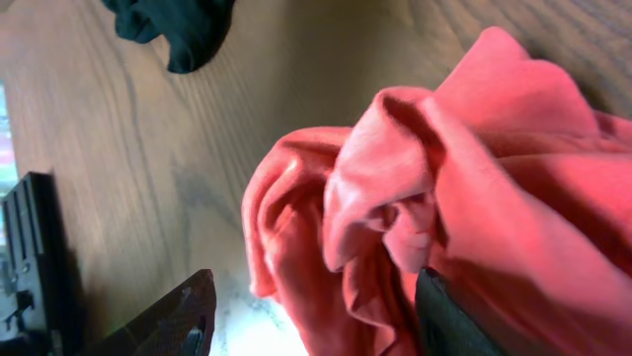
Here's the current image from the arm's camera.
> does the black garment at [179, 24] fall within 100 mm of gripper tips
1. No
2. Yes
1
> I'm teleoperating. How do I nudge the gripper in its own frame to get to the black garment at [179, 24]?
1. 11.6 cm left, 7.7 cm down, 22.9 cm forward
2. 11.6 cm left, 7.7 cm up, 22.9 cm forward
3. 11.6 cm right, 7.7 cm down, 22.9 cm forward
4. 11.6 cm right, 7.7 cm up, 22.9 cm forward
2
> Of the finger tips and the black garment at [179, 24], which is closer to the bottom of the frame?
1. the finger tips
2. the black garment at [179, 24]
1
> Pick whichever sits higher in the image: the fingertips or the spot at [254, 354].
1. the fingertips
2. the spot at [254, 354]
1
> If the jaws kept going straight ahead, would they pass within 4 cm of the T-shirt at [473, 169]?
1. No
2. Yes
1
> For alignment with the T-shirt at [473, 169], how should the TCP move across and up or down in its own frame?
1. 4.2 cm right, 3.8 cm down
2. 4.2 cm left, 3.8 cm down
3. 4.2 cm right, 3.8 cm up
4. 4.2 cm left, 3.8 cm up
3
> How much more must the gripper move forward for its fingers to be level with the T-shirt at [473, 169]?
0.6 cm
